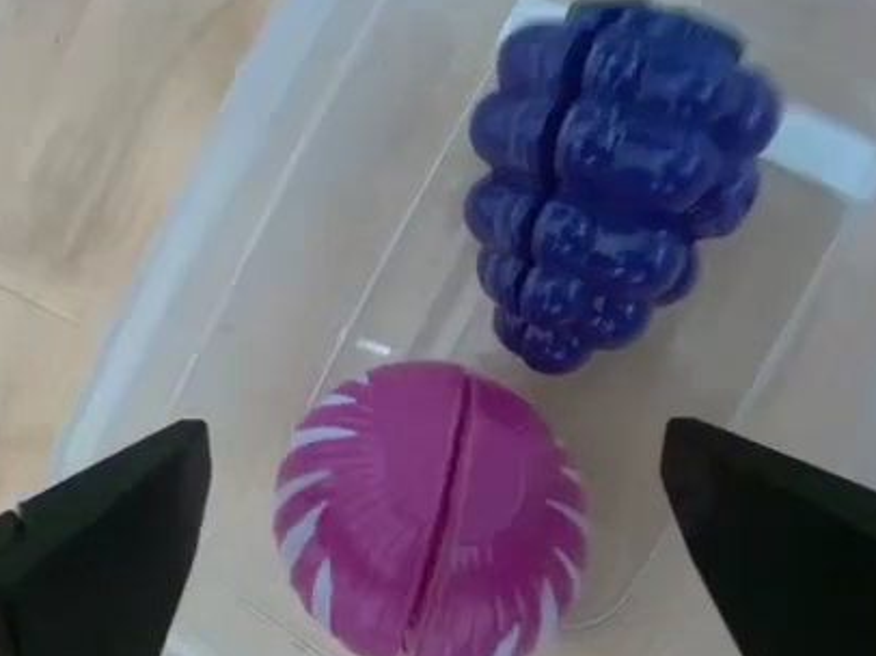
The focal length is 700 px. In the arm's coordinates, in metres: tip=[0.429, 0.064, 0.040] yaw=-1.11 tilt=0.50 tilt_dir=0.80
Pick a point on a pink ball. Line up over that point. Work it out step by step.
Pink ball: at (428, 521)
Spot straight below the gripper: (443, 455)
Offset right in the picture ≈ -0.002 m
Offset up in the picture ≈ -0.009 m
Picture right, in the arm's axes = (cos(yaw), sin(yaw)) = (cos(-1.11), sin(-1.11)) = (0.445, -0.896)
Picture up, in the arm's axes = (-sin(yaw), cos(yaw)) = (0.896, 0.445)
Move = offset right × picture right + offset up × picture up = -0.002 × (0.445, -0.896) + (-0.009) × (0.896, 0.445) = (-0.009, -0.002) m
Goal = tip + move = (0.429, 0.064) + (-0.009, -0.002) = (0.420, 0.062) m
Length of the move = √((-0.009)² + (-0.002)²) = 0.009 m
Lined up before the move (within 0.02 m)? 0.009 < 0.02, so yes
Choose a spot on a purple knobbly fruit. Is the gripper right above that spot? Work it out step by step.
Purple knobbly fruit: at (635, 158)
Spot straight below the gripper: (443, 455)
Offset right in the picture ≈ 0.029 m
Offset up in the picture ≈ 0.043 m
Picture right, in the arm's axes = (cos(yaw), sin(yaw)) = (cos(-1.11), sin(-1.11)) = (0.445, -0.896)
Picture up, in the arm's axes = (-sin(yaw), cos(yaw)) = (0.896, 0.445)
Move = offset right × picture right + offset up × picture up = 0.029 × (0.445, -0.896) + 0.043 × (0.896, 0.445) = (0.051, -0.007) m
Goal = tip + move = (0.429, 0.064) + (0.051, -0.007) = (0.480, 0.057) m
Length of the move = √(0.051² + (-0.007)²) = 0.051 m
Lined up (within 0.02 m)? 0.051 ≥ 0.02, so no
